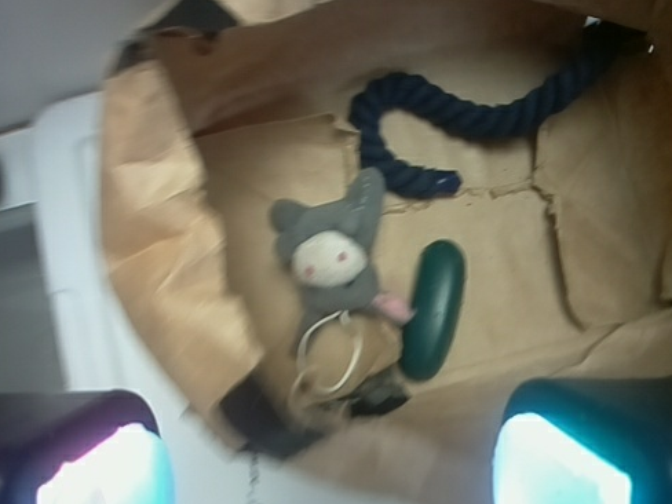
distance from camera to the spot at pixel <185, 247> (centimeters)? 14
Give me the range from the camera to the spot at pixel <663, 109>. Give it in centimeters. 23
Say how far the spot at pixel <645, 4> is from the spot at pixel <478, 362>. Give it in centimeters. 18
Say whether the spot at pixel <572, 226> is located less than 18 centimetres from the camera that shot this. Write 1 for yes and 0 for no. 0
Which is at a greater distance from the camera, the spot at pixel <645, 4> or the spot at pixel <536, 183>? spot at pixel <536, 183>
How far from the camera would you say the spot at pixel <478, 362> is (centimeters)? 24
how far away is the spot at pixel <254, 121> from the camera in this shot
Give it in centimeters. 24
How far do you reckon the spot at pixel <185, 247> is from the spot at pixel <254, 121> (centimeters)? 13
